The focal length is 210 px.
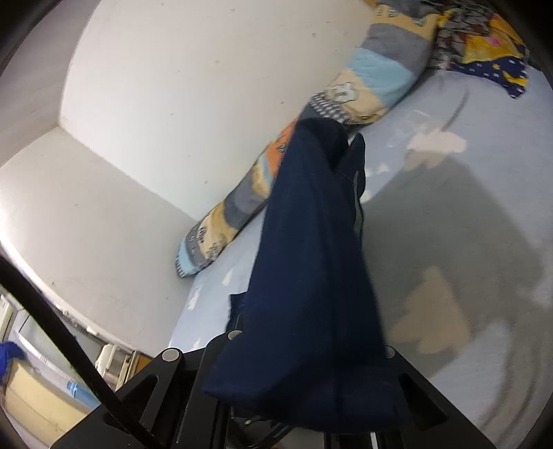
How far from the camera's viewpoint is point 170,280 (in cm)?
123.6

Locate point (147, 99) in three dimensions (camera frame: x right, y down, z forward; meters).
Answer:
(-0.798, -0.870, 0.970)

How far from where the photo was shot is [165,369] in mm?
51

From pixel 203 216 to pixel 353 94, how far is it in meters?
1.40

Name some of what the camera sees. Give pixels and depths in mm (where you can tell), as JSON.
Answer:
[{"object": "black cable", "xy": [69, 345]}, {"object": "sheet", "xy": [466, 207]}, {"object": "rolled patchwork quilt", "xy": [345, 93], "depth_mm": 488}]

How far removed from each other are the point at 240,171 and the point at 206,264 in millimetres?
635

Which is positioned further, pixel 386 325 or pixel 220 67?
pixel 220 67

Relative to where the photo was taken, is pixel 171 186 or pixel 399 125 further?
pixel 171 186

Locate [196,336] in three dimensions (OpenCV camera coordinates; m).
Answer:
(-0.275, 0.362, 0.678)

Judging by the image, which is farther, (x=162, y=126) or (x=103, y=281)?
(x=162, y=126)

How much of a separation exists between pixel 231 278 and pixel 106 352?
106.2 cm

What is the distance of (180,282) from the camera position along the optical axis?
4.214ft

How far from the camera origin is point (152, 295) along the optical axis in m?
1.10

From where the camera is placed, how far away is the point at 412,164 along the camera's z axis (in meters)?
0.28

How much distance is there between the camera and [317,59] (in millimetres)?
814

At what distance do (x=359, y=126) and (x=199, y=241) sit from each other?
906mm

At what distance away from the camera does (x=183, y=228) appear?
1.53 metres

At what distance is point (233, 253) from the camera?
853 mm
